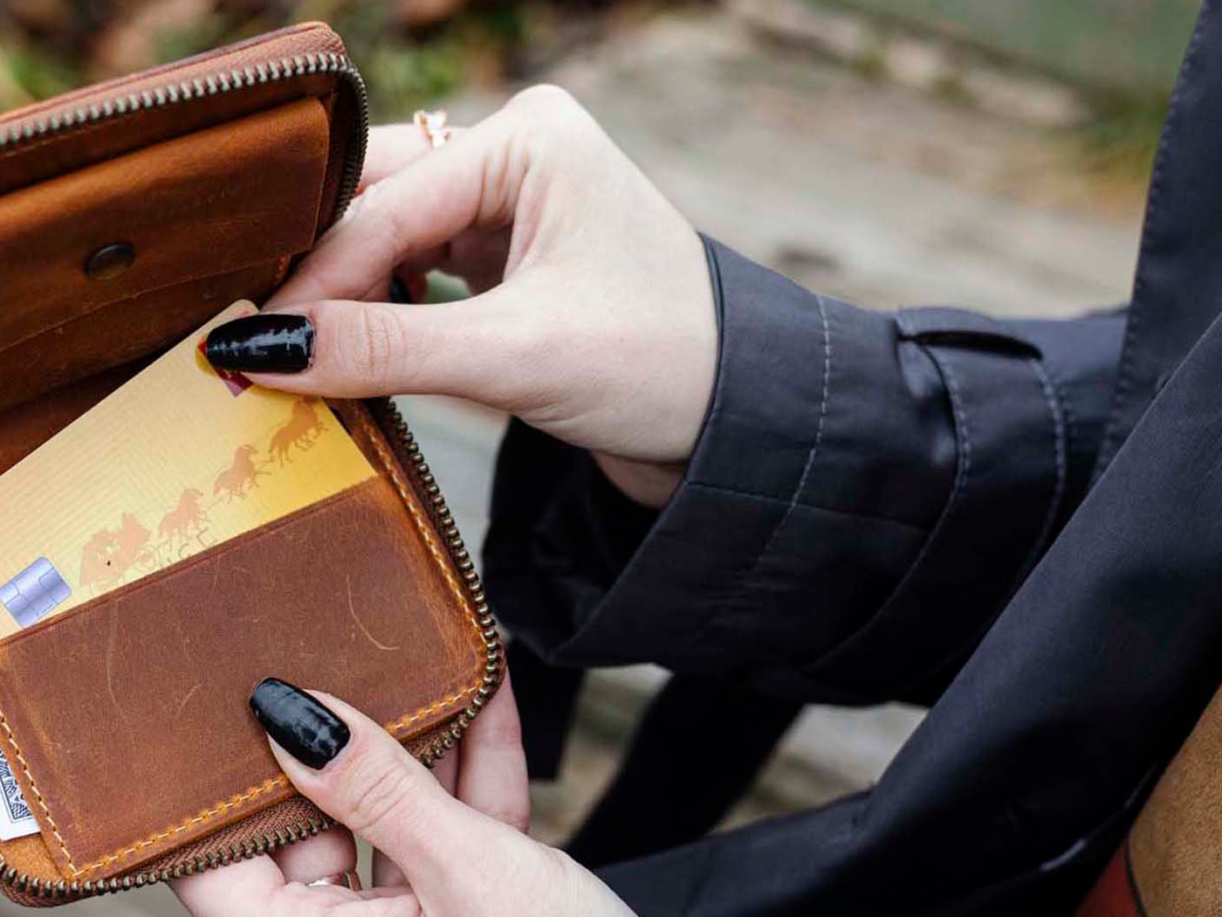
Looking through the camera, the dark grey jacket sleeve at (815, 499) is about 50.6 cm away.
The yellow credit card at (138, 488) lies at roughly 48.6 cm from the camera.
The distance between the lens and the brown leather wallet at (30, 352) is 46.3 cm.
